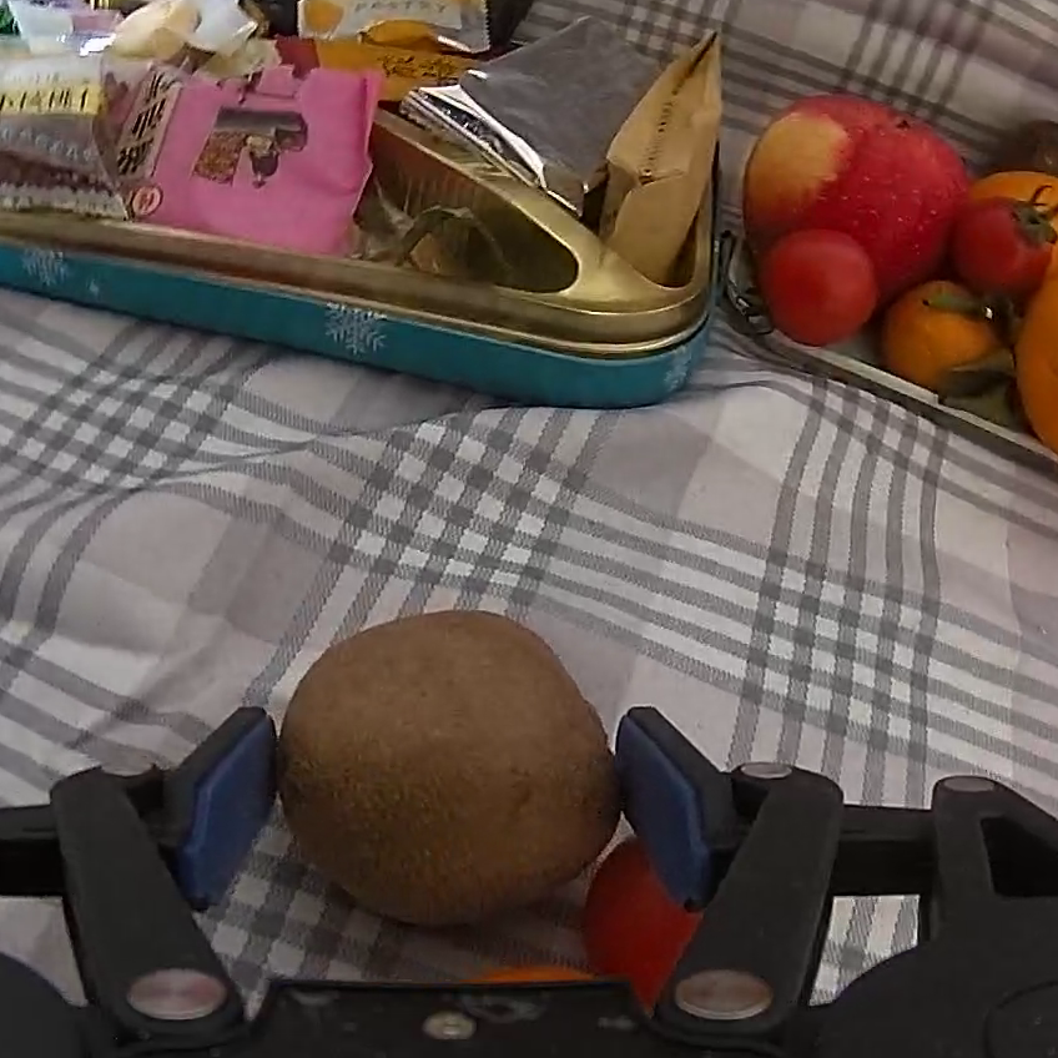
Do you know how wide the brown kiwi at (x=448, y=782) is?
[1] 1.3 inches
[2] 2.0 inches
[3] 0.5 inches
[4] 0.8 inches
2
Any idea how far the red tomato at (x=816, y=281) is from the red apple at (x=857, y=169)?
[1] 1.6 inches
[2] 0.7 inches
1
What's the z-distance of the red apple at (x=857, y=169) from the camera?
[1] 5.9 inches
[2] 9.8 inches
2
